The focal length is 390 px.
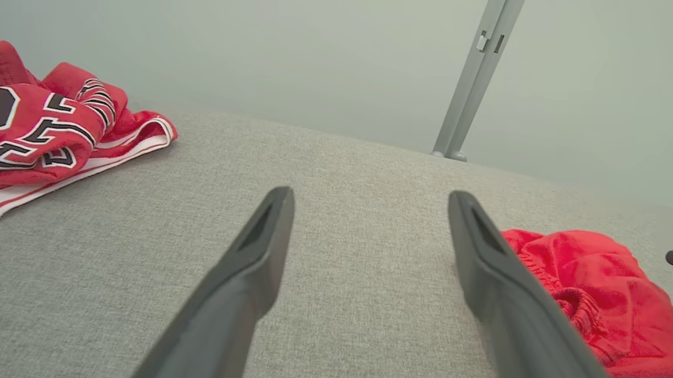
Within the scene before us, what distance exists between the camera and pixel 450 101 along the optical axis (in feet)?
2.446

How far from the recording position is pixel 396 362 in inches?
9.03

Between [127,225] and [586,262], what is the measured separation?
0.324 metres

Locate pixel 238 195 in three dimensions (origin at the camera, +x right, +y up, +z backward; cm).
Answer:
(-8.1, -0.5, -32.4)

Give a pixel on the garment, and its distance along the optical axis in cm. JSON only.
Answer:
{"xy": [626, 311], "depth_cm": 22.2}

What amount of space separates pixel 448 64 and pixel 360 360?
62.0cm

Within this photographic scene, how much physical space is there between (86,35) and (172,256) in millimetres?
653

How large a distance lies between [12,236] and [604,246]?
16.34 inches

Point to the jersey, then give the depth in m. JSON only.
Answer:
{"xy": [1, 124], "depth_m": 0.269}

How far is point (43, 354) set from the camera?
19.7cm

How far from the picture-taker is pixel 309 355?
22.3 cm

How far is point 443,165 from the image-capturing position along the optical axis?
47.0cm

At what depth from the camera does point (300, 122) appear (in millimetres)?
778

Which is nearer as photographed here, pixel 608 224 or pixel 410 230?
pixel 410 230

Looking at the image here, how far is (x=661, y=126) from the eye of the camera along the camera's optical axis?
0.767 m

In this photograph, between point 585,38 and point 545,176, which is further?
point 545,176

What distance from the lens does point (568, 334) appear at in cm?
6.3

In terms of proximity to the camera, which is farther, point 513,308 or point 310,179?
point 310,179

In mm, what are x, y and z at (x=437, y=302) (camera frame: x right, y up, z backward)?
(72, -80, -269)
